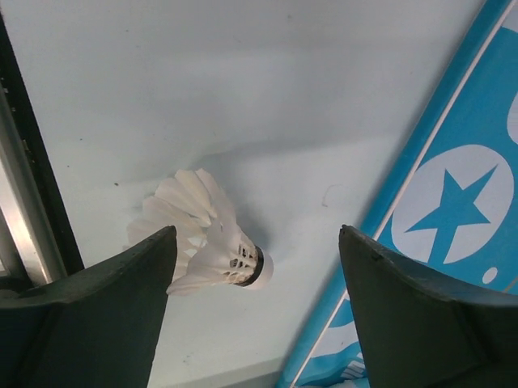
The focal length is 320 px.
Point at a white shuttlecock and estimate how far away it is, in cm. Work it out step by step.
Pixel: (216, 254)
Endpoints: (156, 190), (223, 283)
Span in the image = √((223 − 156)² + (283 − 190)²) = 115 px
Physical span ≈ 5.7 cm
Distance from the camera = focal length × physical span / span in the image = 320 × 5.7 / 115 = 15.9 cm
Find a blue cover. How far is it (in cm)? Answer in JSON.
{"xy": [452, 221], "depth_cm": 22.6}
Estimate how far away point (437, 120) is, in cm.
19.0
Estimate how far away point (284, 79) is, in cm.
17.3
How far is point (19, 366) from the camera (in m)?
0.056
